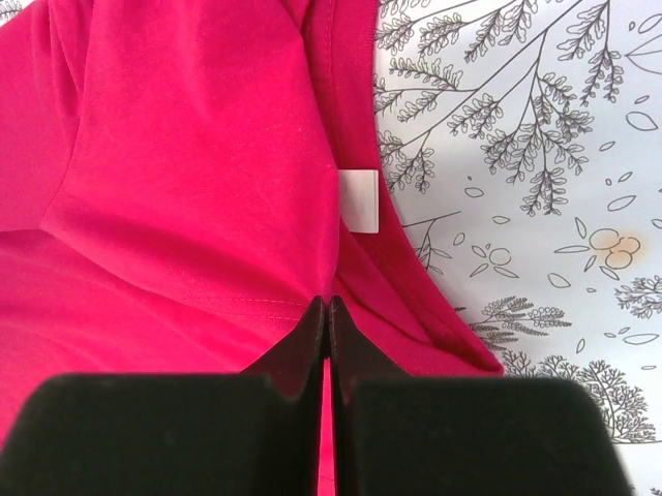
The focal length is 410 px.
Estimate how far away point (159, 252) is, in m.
0.192
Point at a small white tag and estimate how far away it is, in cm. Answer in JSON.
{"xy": [359, 202], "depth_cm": 16.8}
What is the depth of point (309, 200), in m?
0.165
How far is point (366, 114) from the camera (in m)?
0.159
